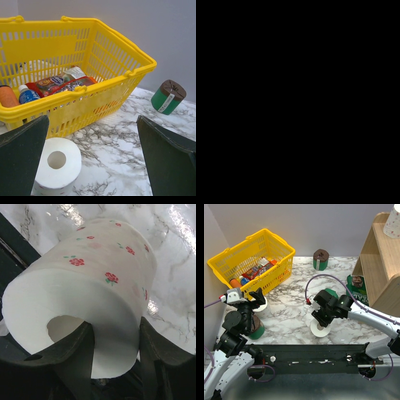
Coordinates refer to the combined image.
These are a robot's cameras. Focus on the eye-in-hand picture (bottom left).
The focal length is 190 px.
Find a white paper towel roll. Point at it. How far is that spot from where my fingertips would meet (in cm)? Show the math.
Where the fingertips would meet: at (116, 320), depth ≈ 14.9 cm
White paper towel roll: at (89, 270), depth ≈ 10.9 cm
Ahead = object depth - fingertip depth = 10.9 - 14.9 = -4.0 cm
Right of the fingertips ≈ -1.4 cm
Down from the fingertips ≈ -3.4 cm
Distance = √(ahead² + right² + down²) = √((-4.0)² + (-1.4)² + (-3.4)²) = 5.4 cm
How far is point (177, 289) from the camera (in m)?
0.277
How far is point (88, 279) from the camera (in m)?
0.105
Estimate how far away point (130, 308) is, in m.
0.118
